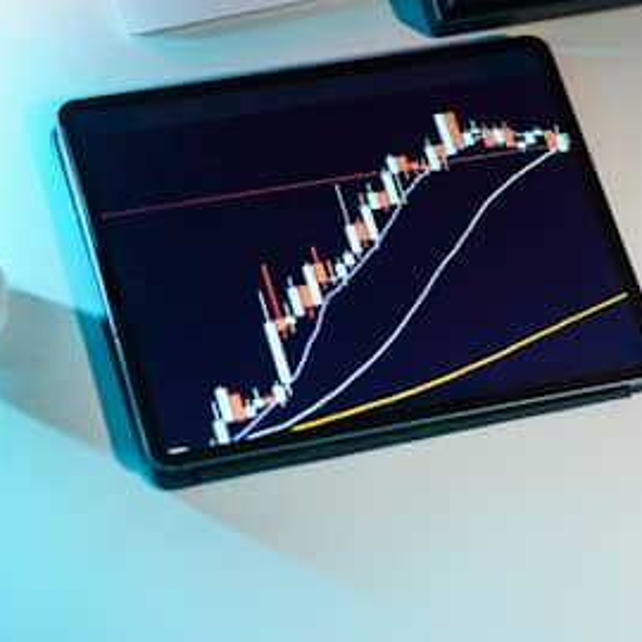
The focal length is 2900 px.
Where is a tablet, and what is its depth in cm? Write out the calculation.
Pixel: (353, 253)
Edges: (96, 262), (624, 253)
Span in the image = sqrt((624 - 96)^2 + (262 - 253)^2) = 528 px
Physical span: about 27.7 cm
Depth = focal length * physical span / span in the image = 2900 * 27.7 / 528 = 152.1 cm
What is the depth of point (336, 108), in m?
1.557
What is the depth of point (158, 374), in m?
1.470
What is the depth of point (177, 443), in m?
1.458
